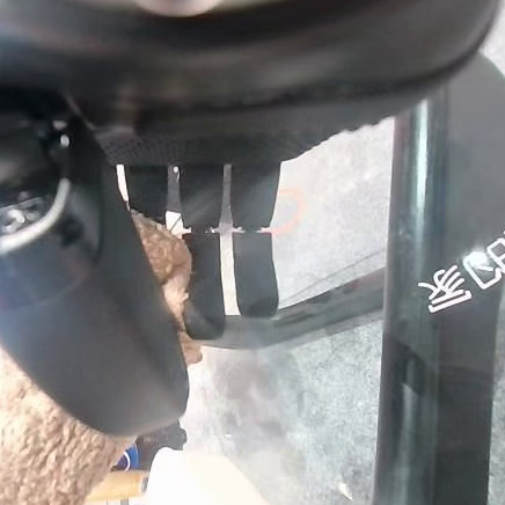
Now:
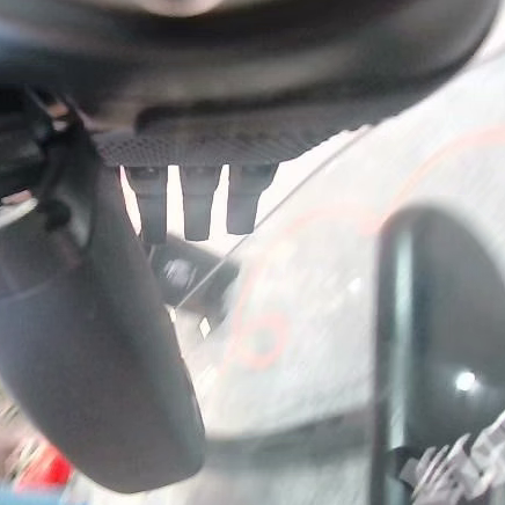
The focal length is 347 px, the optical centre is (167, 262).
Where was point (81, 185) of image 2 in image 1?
on the gripper
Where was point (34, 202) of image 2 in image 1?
moved
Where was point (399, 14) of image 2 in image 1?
on the gripper
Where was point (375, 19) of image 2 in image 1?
on the gripper
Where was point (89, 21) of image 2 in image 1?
on the gripper
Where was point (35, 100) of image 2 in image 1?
on the gripper
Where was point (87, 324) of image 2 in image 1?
on the gripper
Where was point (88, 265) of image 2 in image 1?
on the gripper
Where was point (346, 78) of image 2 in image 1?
on the gripper
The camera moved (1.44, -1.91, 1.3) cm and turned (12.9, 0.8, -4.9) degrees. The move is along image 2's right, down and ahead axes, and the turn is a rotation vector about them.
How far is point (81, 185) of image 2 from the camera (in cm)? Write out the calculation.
Match in image 1: it moves with the camera, so can't triangulate
Depth by eye ~ 5.5 cm
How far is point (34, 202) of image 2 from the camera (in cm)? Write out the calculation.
Match in image 1: it moved, so can't triangulate
Depth by eye ~ 5.1 cm
